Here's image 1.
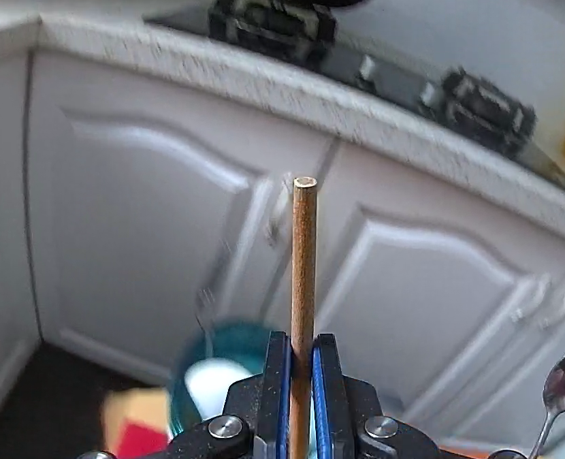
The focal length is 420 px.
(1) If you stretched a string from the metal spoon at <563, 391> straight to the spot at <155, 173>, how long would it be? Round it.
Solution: 54 cm.
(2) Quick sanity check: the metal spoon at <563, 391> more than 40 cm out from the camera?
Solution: No.
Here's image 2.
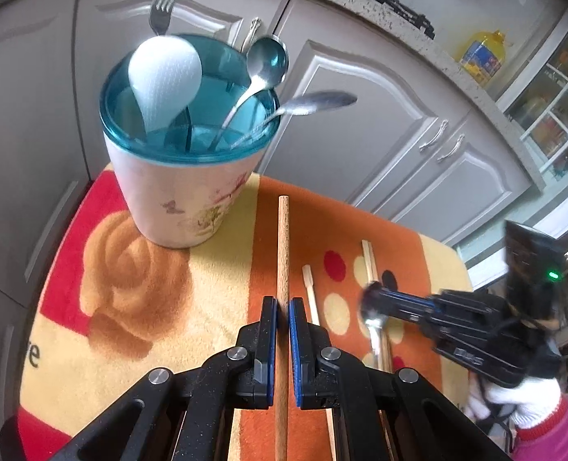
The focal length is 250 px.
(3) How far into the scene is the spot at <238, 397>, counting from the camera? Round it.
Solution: 6 cm.
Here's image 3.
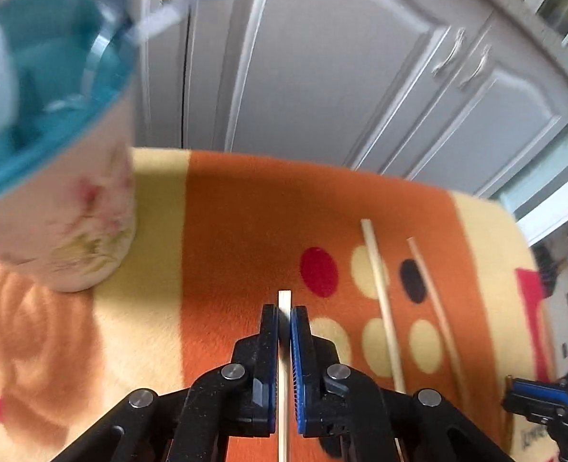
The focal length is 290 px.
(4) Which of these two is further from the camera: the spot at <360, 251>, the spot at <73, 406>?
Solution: The spot at <360, 251>.
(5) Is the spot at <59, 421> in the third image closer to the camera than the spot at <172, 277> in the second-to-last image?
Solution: Yes.
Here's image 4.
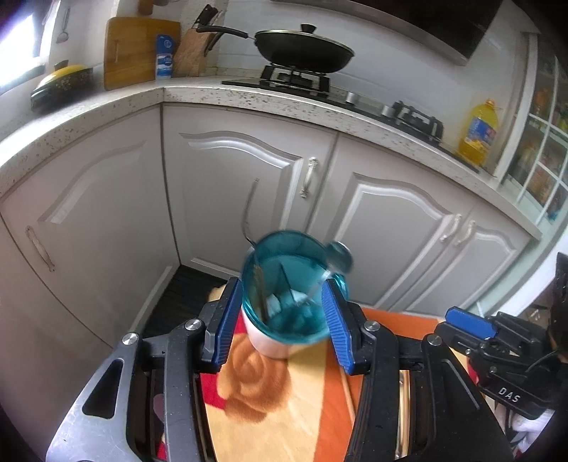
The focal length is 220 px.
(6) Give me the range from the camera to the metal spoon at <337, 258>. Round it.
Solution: 23 cm.
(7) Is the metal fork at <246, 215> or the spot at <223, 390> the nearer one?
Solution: The spot at <223, 390>.
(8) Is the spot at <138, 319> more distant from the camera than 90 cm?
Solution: No.
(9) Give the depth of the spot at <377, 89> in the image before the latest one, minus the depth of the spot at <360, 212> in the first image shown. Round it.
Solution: -10 cm.
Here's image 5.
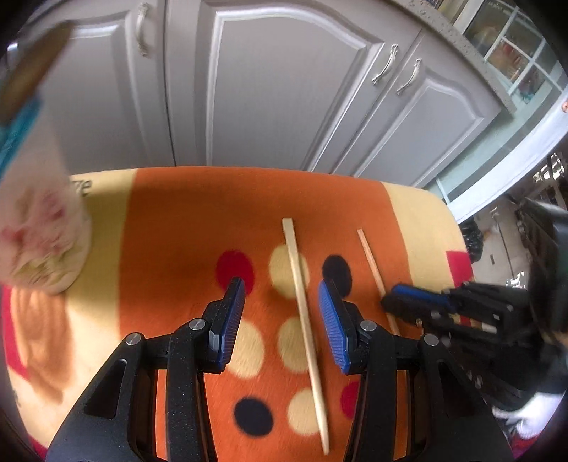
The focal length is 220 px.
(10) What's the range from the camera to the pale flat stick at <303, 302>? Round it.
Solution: 15 cm.
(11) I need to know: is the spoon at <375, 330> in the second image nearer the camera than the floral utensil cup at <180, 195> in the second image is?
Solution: No.
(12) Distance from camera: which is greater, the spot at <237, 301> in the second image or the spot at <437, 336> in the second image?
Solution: The spot at <237, 301> in the second image.
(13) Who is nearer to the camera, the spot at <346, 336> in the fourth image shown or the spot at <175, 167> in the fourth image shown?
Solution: The spot at <346, 336> in the fourth image shown.
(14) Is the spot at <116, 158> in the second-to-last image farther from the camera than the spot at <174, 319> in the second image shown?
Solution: Yes.
